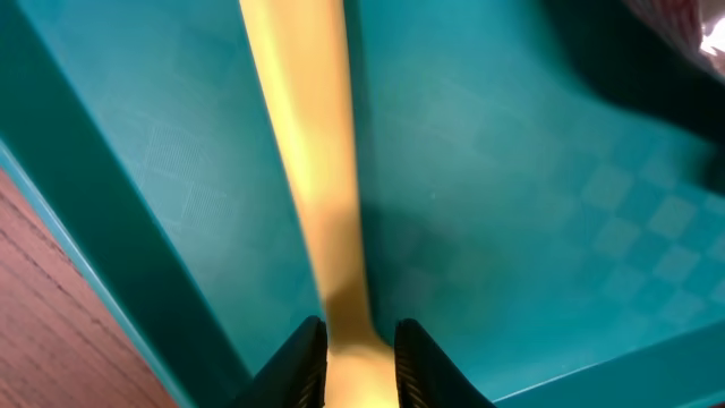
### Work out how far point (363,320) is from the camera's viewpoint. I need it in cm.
Around 11.0 centimetres

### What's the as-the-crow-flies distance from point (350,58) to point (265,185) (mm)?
Around 40 millimetres

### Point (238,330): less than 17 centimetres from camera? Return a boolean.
True

